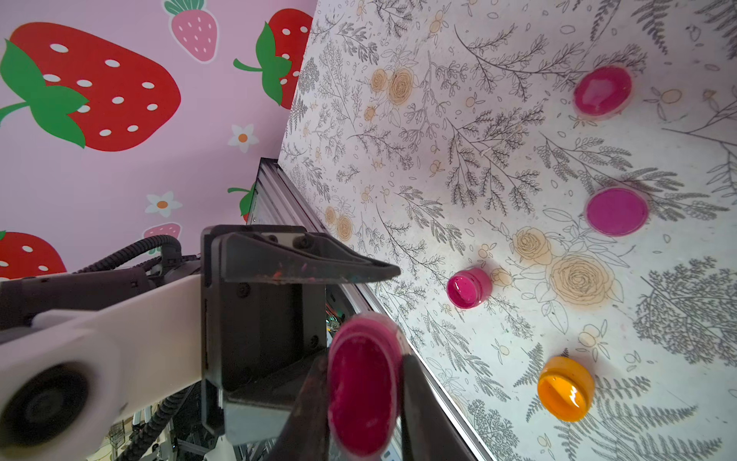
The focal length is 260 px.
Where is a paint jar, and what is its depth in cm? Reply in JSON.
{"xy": [566, 381], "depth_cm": 18.7}
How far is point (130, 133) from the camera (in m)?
0.44
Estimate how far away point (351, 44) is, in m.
0.37
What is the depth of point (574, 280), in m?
0.20
